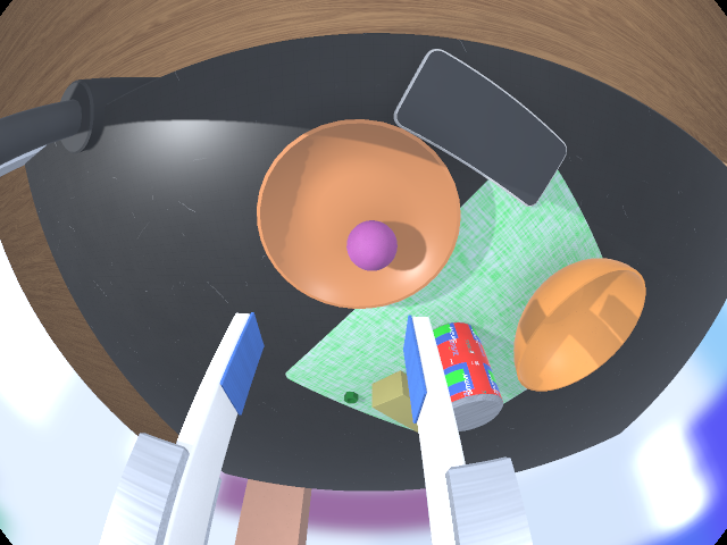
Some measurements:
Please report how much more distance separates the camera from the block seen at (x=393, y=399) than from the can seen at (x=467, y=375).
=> 3.5 inches
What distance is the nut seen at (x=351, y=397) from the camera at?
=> 15.1 inches
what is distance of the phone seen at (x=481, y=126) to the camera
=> 7.5 inches
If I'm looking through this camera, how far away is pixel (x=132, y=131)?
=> 7.5 inches
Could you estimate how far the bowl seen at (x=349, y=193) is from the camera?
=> 9.1 inches
